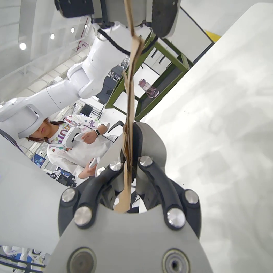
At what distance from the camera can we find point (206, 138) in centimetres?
29.5

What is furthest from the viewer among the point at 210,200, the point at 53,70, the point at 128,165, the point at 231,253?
the point at 53,70

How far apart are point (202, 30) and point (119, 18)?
4.664 feet

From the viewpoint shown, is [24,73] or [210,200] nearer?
[210,200]

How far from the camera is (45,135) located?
787 mm

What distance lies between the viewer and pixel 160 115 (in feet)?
1.765

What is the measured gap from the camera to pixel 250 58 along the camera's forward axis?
25.8 cm

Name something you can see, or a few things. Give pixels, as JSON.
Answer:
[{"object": "carton", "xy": [131, 85]}]

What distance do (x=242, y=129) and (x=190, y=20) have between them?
137.5 cm

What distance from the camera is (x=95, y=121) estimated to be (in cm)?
99.6

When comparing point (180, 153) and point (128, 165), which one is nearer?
point (128, 165)

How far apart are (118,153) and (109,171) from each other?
0.019m

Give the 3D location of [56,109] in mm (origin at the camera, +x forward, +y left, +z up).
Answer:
(455, 308, 105)

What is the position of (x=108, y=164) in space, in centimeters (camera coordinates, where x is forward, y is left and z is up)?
(9.1, 2.1, -2.0)

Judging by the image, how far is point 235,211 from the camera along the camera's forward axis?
19.0cm

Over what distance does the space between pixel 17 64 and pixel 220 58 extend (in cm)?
585.5

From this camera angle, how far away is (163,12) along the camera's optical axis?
4.36 inches

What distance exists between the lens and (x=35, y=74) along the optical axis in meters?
4.592
